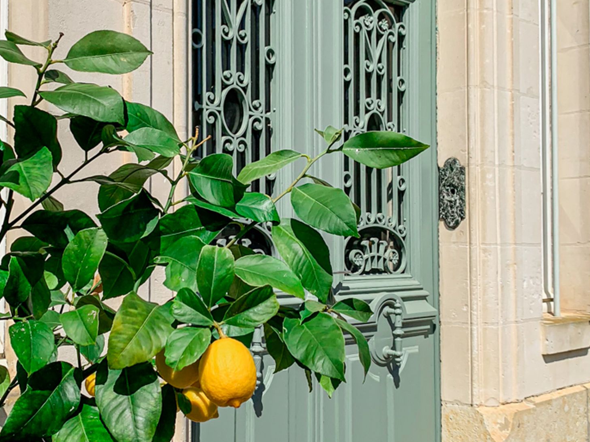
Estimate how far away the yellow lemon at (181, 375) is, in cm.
121.1
